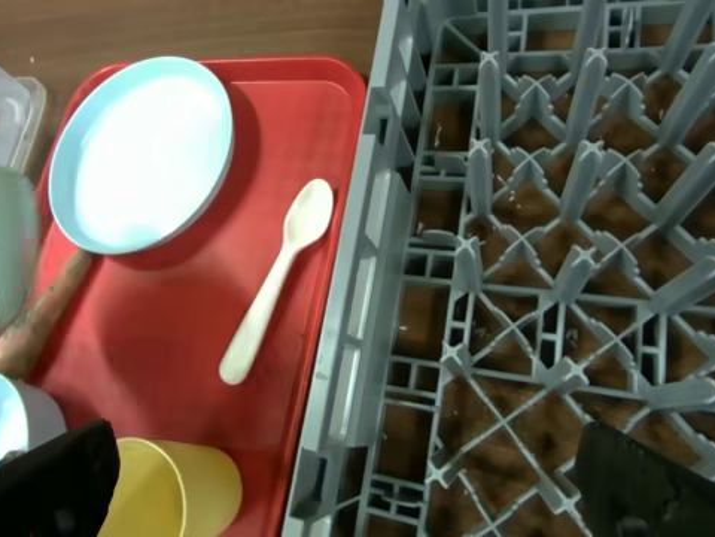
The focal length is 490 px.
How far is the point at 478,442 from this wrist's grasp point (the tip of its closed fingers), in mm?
208

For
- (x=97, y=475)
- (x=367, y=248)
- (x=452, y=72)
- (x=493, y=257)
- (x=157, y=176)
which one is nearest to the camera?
(x=97, y=475)

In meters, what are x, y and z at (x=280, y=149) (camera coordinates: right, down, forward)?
(-0.062, -0.095, 0.386)

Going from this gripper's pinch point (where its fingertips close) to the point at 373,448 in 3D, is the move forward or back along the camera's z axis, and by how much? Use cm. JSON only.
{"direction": "forward", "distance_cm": 19.6}

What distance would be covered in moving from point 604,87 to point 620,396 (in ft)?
0.633

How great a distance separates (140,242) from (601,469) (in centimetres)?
38.0

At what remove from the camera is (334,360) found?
0.226 meters

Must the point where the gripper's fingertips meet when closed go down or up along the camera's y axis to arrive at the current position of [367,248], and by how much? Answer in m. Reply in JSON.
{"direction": "up", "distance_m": 0.045}

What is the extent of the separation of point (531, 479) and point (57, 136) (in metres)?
0.494

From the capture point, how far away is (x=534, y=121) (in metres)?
0.328

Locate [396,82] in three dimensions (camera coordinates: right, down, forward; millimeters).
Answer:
(23, -110, 286)

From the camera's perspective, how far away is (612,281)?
0.932 feet

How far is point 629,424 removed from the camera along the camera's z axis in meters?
0.263

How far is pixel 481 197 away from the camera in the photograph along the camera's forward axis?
0.287 m

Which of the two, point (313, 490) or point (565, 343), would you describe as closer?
point (313, 490)

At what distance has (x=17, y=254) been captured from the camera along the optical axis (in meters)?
0.268

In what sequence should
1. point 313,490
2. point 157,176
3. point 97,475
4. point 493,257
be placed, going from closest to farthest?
point 97,475
point 313,490
point 493,257
point 157,176

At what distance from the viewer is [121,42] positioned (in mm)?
482

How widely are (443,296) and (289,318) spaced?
109 millimetres

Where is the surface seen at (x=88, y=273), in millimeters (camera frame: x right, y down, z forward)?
(-230, 4, 405)

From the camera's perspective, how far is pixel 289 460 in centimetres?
30.9

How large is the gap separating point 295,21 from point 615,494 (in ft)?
1.439

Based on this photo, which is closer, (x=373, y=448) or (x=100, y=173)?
(x=373, y=448)

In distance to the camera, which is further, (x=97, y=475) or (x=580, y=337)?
(x=580, y=337)

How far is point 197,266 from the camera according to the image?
1.236 ft

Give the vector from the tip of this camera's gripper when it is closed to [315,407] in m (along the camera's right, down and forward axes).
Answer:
(-0.017, 0.029, 0.125)

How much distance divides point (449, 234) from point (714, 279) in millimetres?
139
